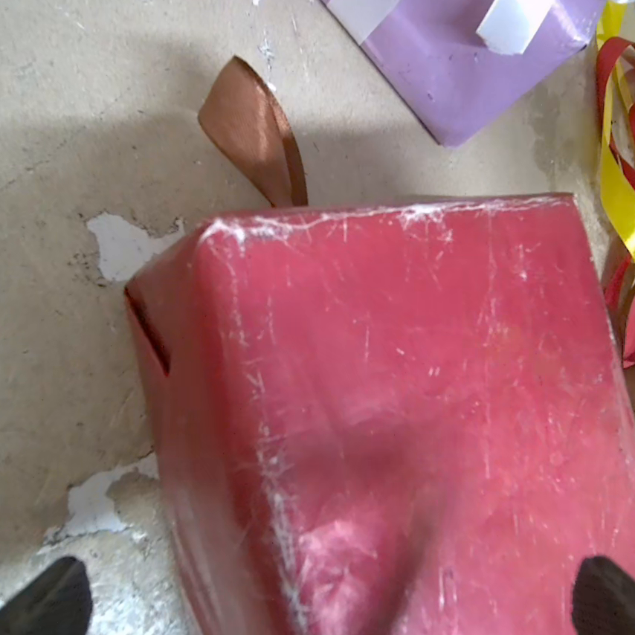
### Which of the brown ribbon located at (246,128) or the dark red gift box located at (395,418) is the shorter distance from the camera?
The dark red gift box, it seems.

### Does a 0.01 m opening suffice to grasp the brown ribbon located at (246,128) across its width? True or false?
false

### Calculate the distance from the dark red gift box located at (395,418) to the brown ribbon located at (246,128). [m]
They're about 0.110 m apart.

